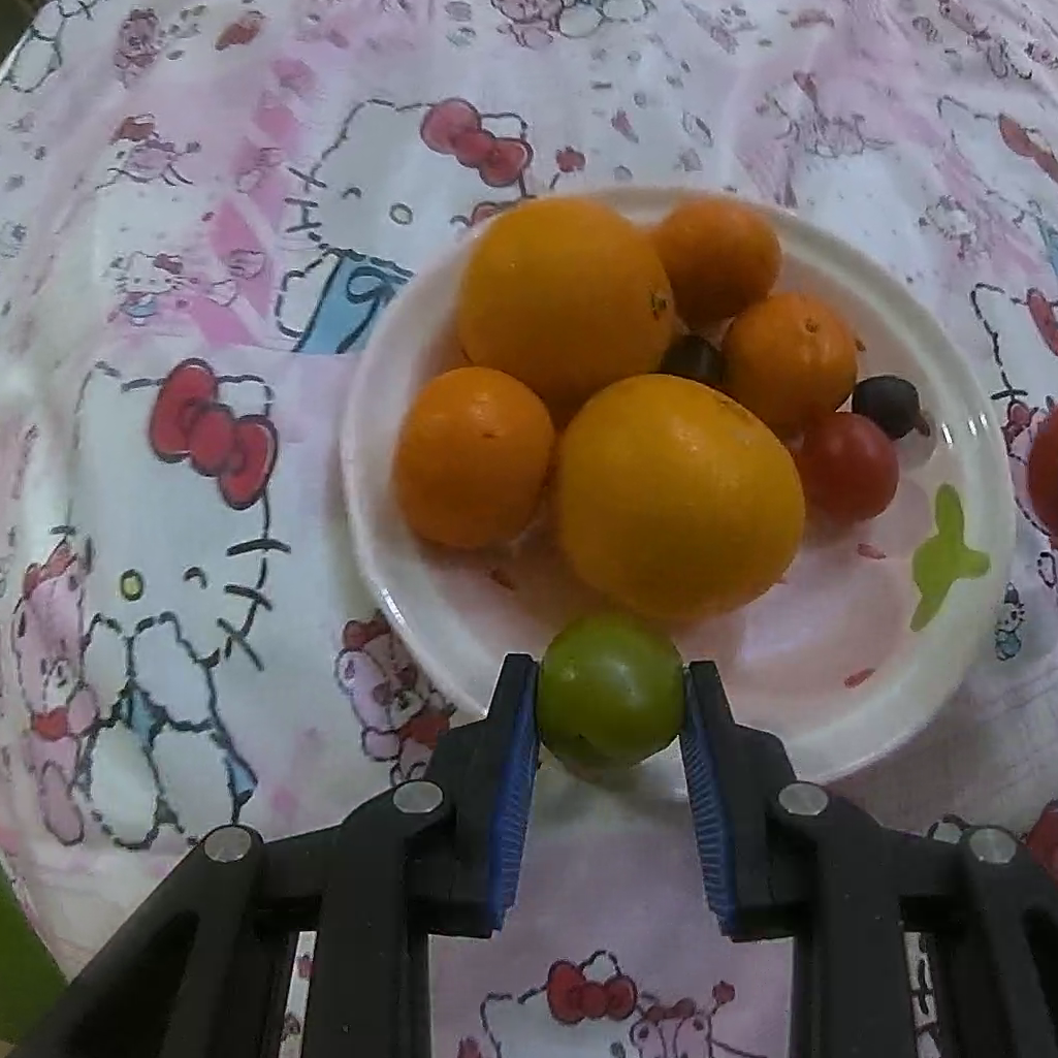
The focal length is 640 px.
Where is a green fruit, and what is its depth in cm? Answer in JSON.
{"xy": [609, 688], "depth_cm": 10.7}
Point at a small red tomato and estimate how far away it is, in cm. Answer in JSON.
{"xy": [851, 465], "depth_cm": 17.2}
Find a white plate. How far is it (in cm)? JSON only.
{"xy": [903, 680], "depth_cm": 15.0}
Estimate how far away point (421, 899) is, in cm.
6.4
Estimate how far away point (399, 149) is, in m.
0.210
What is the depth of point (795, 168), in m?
0.234
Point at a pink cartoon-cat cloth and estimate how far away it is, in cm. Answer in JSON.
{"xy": [192, 474], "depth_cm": 14.4}
